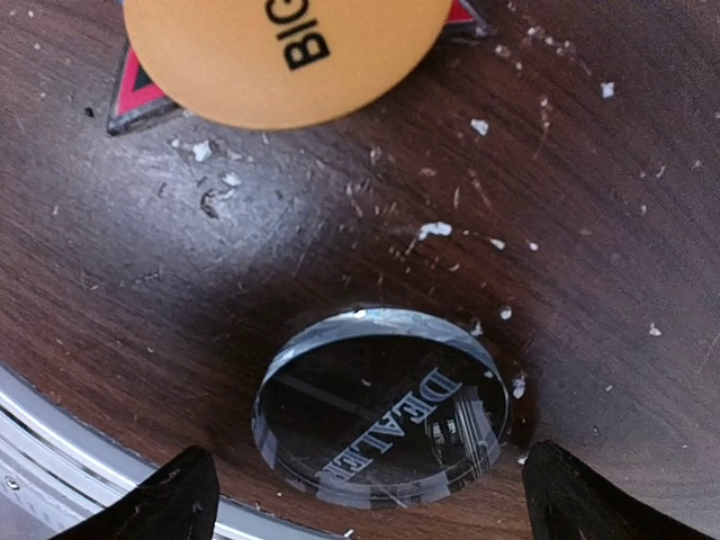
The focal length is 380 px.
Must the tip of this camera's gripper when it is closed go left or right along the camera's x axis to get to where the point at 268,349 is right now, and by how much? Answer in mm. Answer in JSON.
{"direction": "left", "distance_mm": 23}

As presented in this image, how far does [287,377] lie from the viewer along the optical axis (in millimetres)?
80

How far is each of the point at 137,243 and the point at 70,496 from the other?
0.500ft

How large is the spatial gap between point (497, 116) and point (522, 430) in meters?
0.080

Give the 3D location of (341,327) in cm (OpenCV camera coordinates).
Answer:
(-0.5, 1.3, 7.8)

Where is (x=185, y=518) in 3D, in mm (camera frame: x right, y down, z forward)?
(-47, 65, 77)

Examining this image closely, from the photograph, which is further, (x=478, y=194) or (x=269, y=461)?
(x=269, y=461)

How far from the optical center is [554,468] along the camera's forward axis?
0.261 feet

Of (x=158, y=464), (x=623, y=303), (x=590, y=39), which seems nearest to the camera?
(x=590, y=39)

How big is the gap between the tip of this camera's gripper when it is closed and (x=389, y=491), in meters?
0.009

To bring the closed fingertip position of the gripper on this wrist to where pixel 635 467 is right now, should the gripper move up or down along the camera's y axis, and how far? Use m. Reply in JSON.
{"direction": "down", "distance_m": 0.020}

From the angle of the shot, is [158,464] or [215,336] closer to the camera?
[215,336]

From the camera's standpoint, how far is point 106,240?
0.240ft

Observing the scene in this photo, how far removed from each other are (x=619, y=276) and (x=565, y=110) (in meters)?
0.040

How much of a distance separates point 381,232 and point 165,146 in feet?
0.151

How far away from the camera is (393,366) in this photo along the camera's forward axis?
3.10 inches

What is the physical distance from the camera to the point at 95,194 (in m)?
0.069

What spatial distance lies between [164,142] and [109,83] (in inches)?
0.76

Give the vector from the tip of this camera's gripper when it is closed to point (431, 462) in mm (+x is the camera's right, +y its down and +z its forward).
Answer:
(15, -4, -3)

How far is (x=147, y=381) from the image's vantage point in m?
0.088

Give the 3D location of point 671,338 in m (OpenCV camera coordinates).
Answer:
(0.085, 0.020, 0.082)

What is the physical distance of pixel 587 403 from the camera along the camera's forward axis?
0.089 m

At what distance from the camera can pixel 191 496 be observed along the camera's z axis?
0.079 meters

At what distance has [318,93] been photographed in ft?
0.151

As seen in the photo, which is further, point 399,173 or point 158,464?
point 158,464

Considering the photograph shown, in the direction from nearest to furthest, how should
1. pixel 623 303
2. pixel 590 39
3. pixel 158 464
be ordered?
pixel 590 39
pixel 623 303
pixel 158 464

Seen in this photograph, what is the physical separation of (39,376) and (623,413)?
187 mm
